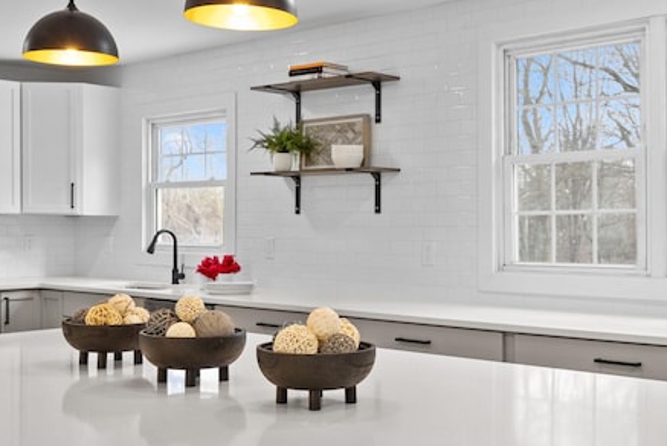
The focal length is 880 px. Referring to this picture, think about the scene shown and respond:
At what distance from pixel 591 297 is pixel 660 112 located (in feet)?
2.96

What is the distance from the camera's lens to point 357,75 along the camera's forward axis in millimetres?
4761

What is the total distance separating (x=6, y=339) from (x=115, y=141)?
151 inches

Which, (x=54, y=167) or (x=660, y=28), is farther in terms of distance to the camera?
(x=54, y=167)

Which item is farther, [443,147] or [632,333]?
[443,147]

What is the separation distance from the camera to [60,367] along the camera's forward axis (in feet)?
7.69

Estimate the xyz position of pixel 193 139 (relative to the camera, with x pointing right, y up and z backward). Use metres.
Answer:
(-0.99, 0.59, -6.21)

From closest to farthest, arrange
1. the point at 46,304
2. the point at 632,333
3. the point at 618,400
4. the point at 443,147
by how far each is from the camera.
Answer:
the point at 618,400 < the point at 632,333 < the point at 443,147 < the point at 46,304

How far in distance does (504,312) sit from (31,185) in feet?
12.5

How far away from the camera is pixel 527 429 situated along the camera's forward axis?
1.61 m

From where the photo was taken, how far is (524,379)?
7.13ft

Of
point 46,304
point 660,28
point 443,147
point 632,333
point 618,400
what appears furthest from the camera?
point 46,304

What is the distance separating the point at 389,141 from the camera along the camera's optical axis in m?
4.91

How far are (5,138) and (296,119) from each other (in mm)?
2258

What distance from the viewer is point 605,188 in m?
4.17

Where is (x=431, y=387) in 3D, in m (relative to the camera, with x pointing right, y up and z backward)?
(0.23, -0.39, -2.06)

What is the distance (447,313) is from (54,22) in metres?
2.11

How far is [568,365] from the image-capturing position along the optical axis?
3424 millimetres

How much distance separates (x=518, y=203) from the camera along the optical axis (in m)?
4.50

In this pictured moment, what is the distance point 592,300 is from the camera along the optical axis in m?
4.08

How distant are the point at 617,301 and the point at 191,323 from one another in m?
2.53

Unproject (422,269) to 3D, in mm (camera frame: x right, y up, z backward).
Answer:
(482, -253, -4749)

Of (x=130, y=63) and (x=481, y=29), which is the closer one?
(x=481, y=29)
